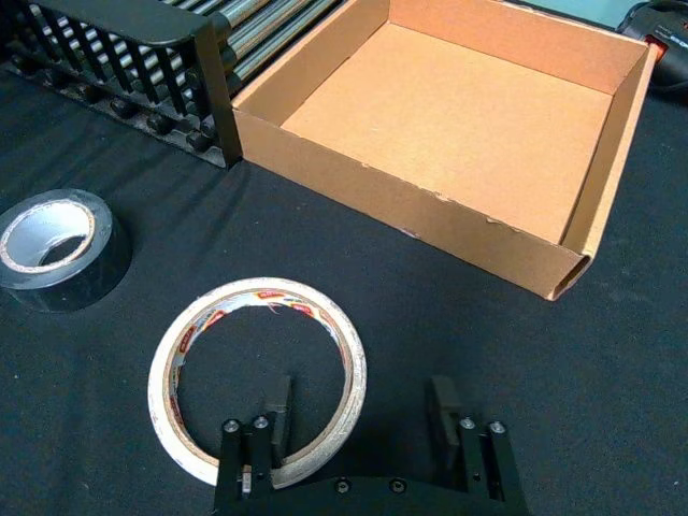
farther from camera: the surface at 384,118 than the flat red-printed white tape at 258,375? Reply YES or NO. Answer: YES
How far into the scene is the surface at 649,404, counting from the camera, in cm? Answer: 18.6 centimetres
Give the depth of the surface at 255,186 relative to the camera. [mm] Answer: 252 millimetres
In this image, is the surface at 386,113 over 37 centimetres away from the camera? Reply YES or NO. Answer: NO
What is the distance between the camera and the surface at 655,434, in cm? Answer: 17.9 centimetres
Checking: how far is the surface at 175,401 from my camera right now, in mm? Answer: 179 millimetres
